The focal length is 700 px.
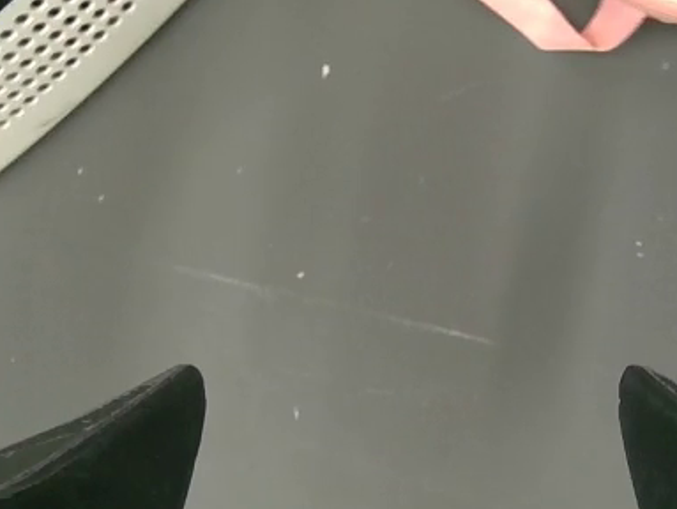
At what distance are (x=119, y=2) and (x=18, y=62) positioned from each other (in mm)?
55

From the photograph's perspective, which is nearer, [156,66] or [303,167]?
[303,167]

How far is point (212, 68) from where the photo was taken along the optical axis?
0.391 m

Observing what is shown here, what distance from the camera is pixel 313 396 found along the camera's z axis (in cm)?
36.0

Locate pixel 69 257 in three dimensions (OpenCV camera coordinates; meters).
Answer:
(-0.152, 0.002, 0.417)

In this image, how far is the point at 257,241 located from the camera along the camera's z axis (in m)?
0.376

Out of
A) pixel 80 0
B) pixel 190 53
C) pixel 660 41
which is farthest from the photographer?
pixel 190 53

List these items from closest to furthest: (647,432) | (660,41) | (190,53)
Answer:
1. (647,432)
2. (660,41)
3. (190,53)

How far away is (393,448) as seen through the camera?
344 millimetres

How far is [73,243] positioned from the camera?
416 mm

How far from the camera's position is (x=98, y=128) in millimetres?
415

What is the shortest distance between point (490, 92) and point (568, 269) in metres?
0.095

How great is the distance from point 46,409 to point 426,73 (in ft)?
0.939

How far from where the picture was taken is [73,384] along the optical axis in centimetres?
41.2

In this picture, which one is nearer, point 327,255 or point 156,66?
point 327,255

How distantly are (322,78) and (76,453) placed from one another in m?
0.297

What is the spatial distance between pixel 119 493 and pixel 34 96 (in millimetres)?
322

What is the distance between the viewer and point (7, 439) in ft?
1.398

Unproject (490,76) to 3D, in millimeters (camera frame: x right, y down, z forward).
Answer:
(75, -87, 338)

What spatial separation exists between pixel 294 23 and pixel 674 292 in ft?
0.776

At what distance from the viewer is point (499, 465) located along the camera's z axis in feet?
1.066

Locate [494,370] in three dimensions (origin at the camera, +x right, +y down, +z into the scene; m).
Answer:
(0.076, 0.056, 0.328)

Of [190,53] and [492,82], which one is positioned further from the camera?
[190,53]
